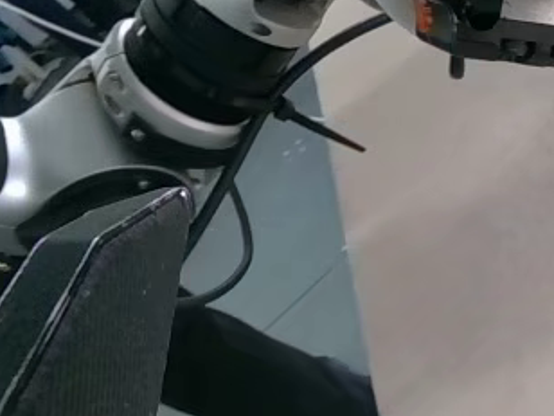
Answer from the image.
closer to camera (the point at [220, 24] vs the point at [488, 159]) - the point at [220, 24]
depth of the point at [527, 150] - 28.2 cm
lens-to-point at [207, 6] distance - 24.9 cm
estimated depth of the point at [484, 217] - 27.8 cm
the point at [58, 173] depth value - 28.9 cm
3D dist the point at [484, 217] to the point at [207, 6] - 13.4 cm
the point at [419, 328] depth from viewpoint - 27.0 cm
